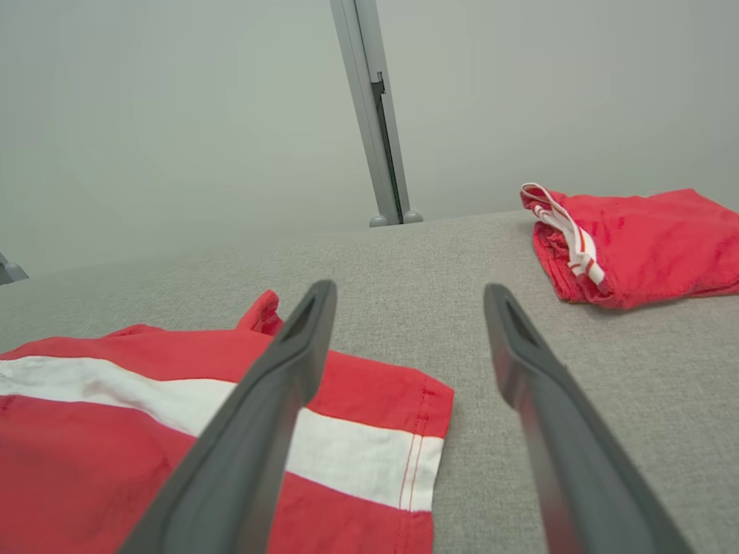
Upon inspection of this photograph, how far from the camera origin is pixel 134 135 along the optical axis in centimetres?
75.7

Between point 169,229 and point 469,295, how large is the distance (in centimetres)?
77.3

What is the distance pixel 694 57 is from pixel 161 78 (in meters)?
0.88

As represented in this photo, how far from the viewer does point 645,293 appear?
250 millimetres

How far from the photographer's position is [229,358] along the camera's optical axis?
0.24m

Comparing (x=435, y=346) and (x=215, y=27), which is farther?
(x=215, y=27)

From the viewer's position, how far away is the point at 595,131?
600mm

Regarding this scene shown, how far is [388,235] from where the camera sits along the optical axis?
447 millimetres

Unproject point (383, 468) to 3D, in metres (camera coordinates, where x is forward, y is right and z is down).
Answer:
(0.199, 0.007, 0.101)

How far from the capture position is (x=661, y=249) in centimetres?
27.2

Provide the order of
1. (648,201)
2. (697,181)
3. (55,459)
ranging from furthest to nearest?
(697,181), (648,201), (55,459)

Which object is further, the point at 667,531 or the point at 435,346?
the point at 435,346

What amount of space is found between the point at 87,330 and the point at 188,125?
46.1 cm

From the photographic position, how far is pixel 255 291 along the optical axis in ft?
1.30

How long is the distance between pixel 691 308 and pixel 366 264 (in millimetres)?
283

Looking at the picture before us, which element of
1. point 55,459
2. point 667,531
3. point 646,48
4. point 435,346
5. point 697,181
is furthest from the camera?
point 697,181

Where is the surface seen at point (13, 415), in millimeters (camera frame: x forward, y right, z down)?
(230, -203, 80)

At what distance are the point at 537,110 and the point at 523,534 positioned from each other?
62.6 centimetres

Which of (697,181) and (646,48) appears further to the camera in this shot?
(697,181)

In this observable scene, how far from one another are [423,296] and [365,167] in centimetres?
44.8

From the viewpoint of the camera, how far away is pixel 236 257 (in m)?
0.49

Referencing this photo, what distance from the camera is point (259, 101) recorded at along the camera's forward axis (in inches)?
26.61

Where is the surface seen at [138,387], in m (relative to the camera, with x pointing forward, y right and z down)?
(0.219, -0.126, 0.060)
